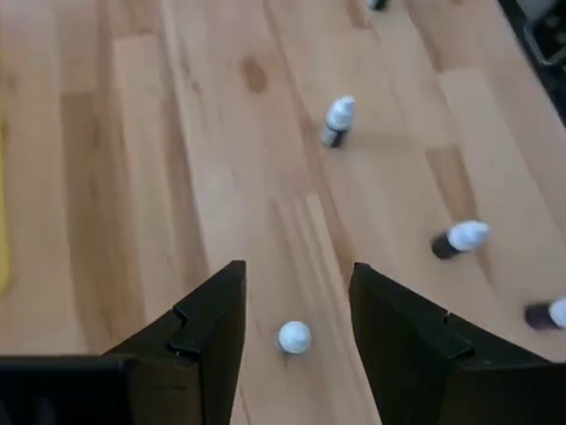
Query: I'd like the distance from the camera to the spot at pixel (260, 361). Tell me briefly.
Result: 0.246 m or so.
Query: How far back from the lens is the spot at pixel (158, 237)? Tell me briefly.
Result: Close to 0.267 m.
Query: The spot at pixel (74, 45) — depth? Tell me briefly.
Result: The camera is 0.314 m from the spot at pixel (74, 45).
